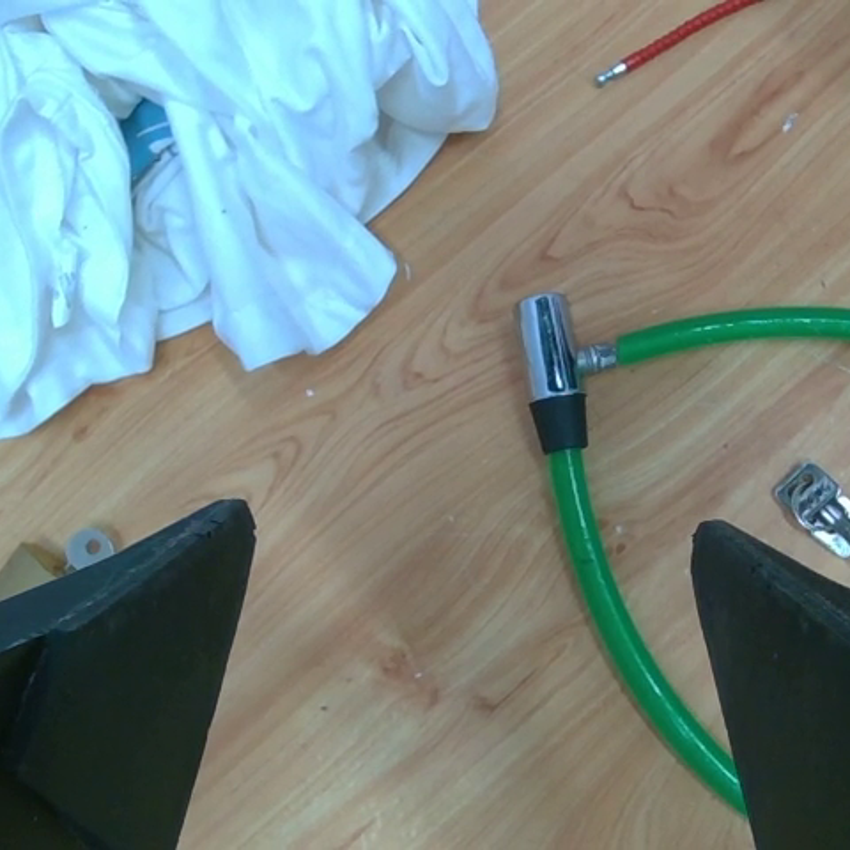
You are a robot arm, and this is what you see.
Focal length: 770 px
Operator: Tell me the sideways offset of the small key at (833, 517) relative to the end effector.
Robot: Right: 126 millimetres
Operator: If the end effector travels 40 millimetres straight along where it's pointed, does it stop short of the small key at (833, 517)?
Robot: Yes
